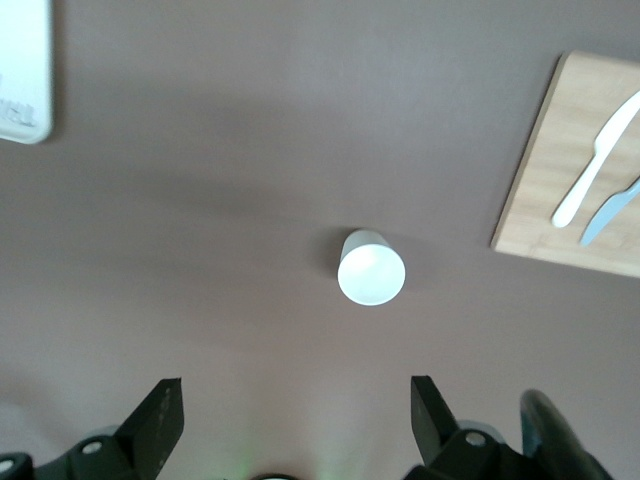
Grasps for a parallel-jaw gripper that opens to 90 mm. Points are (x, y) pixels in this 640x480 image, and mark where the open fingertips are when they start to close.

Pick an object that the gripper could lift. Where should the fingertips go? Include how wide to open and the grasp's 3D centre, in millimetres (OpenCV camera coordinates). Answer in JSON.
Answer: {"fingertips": [[332, 274], [405, 255]], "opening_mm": 90, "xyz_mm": [56, 28, 468]}

